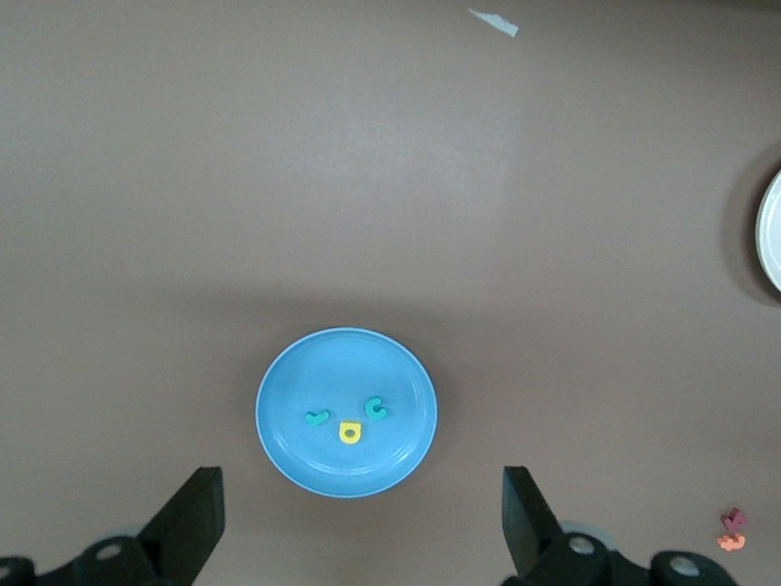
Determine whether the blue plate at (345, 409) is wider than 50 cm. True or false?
False.
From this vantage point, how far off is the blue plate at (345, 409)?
The blue plate at (345, 409) sits about 53.7 cm away.
